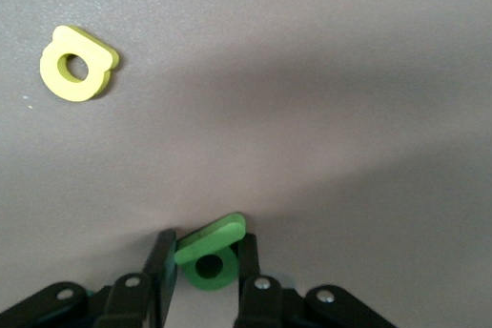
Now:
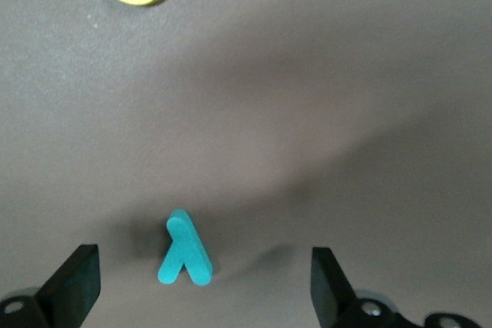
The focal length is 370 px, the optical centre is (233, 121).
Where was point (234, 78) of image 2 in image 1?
[159, 180]
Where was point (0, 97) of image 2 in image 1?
out of view
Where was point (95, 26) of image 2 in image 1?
[30, 107]
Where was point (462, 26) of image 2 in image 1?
[384, 170]
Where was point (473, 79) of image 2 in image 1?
[387, 219]
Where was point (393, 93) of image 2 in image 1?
[310, 220]
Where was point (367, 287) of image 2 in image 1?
out of view
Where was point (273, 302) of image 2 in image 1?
out of view
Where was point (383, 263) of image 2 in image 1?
out of view
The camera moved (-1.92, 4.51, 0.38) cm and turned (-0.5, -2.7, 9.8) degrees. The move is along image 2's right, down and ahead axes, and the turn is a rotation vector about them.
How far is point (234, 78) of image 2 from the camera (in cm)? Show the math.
Match in image 1: (159, 180)
Lens distortion: small
Corrected for the turn = (159, 180) rotated by (0.5, 2.7, -9.8) degrees = (188, 186)
Shift in y = 186 - 78 = 108 px
Pixels from centre = 186 - 121 = 65 px
Depth = (focal length × move down - pixels from centre × move ahead) / shift = (370 × 4.51 - 65 × 0.38) / 108 = (1668.7 - 24.7) / 108 = 1644 / 108 = 15.2 cm
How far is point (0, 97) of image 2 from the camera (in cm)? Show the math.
Match in image 1: out of view, so can't triangulate
Depth ≈ 15.5 cm
